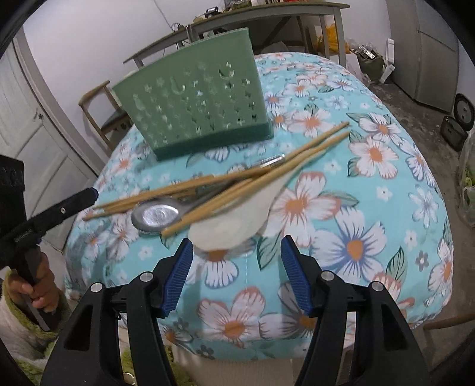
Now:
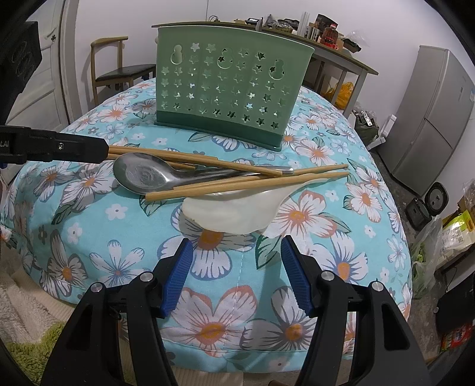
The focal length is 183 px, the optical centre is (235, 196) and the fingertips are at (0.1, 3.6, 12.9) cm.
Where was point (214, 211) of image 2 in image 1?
[217, 227]
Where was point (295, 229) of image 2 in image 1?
[295, 219]
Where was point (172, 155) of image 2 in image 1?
[175, 188]
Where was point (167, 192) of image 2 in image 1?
[177, 224]
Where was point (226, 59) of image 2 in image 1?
[177, 84]
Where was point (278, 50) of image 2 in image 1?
[215, 51]
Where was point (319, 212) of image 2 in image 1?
[319, 193]
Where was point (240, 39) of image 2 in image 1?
[177, 61]
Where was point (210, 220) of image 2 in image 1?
[214, 238]
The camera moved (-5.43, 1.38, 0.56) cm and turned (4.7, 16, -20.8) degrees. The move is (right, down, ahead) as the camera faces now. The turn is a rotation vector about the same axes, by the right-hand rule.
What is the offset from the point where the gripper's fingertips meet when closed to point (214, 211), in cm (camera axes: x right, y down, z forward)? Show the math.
In image 1: (217, 227)
Lens distortion: small
With the camera's turn undone = (217, 227) rotated by (-4.7, -16, 20.8) degrees = (149, 226)
Shift in x = 149 − 214 = -65 px
Pixels from centre = 149 − 235 = -86 px
Depth = (focal length × move right − pixels from centre × move ahead) ÷ shift = (183 × (-5.43) − (-86) × 0.56) ÷ (-65) = (-993.69 − (-48.16)) ÷ (-65) = -945.53 ÷ (-65) = 14.5 cm
Right of the camera = (x − centre x) × depth ÷ focal length = (214 − 235) × 14.5 ÷ 183 = -1.7 cm
Down from the camera = (y − centre y) × depth ÷ focal length = (211 − 196) × 14.5 ÷ 183 = 1.2 cm
Offset = (right, down, depth) − fingertips = (-1.7, 1.2, 14.5) − (0.1, 3.6, 12.9) = (-1.8, -2.4, 1.6) cm
Between the fingers? no
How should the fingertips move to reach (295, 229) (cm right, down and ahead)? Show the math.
In image 1: (295, 219)
Lens distortion: small
With the camera's turn undone = (295, 219) rotated by (-4.7, -16, 20.8) degrees = (229, 243)
Shift in x = 229 − 295 = -66 px
Pixels from centre = 229 − 235 = -6 px
Depth = (focal length × move right − pixels from centre × move ahead) ÷ shift = (183 × (-5.43) − (-6) × 0.56) ÷ (-66) = (-993.69 − (-3.36)) ÷ (-66) = -990.33 ÷ (-66) = 15.0 cm
Right of the camera ≈ 5.2 cm
Down from the camera ≈ 2.8 cm
Offset = (right, down, depth) − fingertips = (5.2, 2.8, 15.0) − (0.1, 3.6, 12.9) = (5.1, -0.8, 2.1) cm
Between the fingers? no
